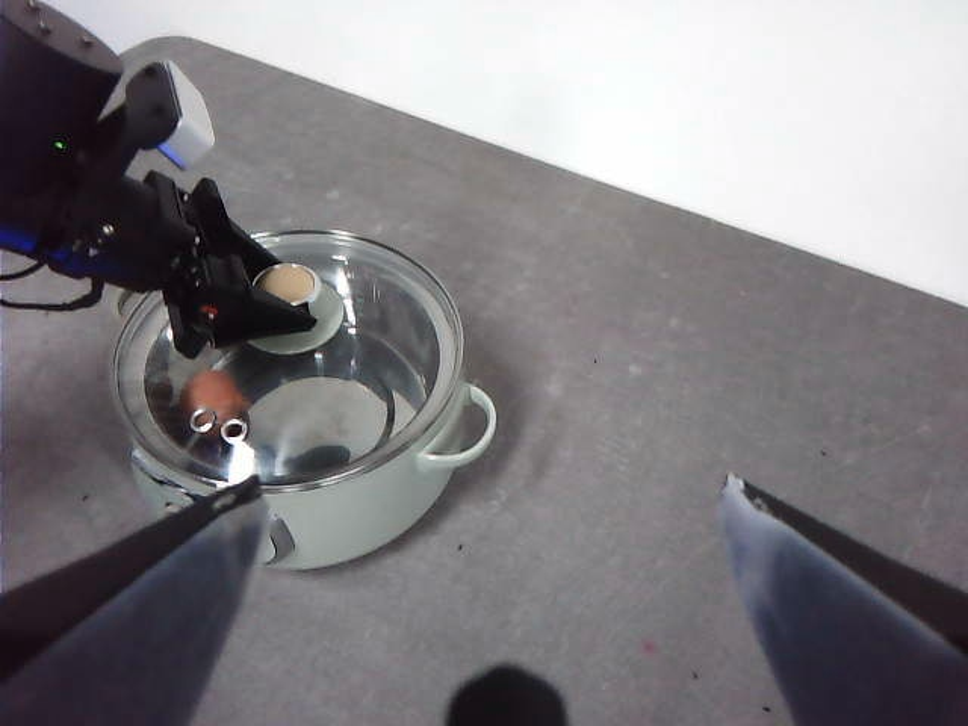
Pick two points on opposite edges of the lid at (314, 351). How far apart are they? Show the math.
Actual span ≈ 23.5 cm
Edges: (140, 447), (439, 283)
Span in the image = √((439 - 140)² + (447 - 283)²) = 341 px
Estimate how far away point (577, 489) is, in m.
0.587
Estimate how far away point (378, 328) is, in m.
0.580
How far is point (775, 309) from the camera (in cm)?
75.0
